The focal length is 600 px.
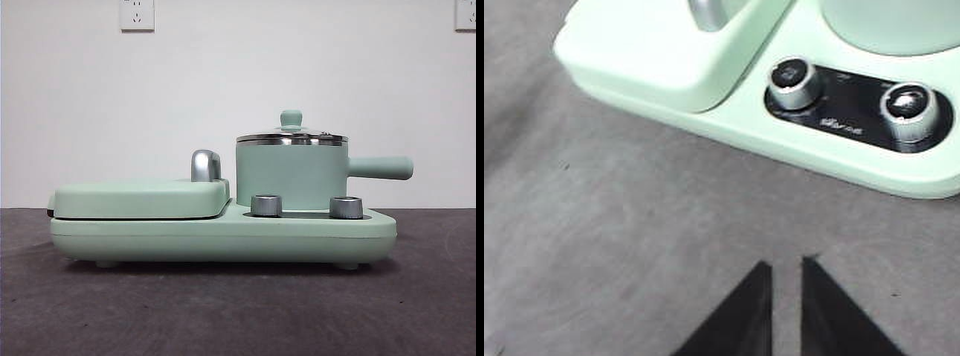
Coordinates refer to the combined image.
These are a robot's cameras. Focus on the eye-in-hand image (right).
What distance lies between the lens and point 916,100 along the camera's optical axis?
349 millimetres

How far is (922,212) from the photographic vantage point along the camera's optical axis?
1.275ft

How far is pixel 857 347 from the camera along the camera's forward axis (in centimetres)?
8.6

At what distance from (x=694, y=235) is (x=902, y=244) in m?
0.153

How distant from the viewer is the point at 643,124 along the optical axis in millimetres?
533

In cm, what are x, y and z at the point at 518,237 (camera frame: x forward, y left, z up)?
(52.0, 16.5, -4.8)

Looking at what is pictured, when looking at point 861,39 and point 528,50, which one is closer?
point 861,39

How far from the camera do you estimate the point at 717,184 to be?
1.535 ft

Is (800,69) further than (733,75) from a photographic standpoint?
No

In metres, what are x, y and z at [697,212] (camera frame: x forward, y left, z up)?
(0.462, 0.018, -0.026)

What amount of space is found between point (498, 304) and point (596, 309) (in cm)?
9.0

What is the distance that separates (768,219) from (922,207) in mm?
108

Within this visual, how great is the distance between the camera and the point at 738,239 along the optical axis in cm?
43.4

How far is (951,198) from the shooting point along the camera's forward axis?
0.386 metres

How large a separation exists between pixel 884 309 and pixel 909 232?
54mm

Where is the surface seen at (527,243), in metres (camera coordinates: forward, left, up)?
(0.512, 0.156, -0.052)

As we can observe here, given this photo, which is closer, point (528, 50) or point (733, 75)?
point (733, 75)

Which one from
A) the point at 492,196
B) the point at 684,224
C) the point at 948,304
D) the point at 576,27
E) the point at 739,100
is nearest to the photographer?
the point at 948,304

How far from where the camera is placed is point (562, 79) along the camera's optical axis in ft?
2.004

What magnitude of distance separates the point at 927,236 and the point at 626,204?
23.7 centimetres

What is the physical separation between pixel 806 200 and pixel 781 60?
0.101 m

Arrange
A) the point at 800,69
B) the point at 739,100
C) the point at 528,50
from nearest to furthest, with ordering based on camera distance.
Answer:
the point at 800,69
the point at 739,100
the point at 528,50

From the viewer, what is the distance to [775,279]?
1.335 feet
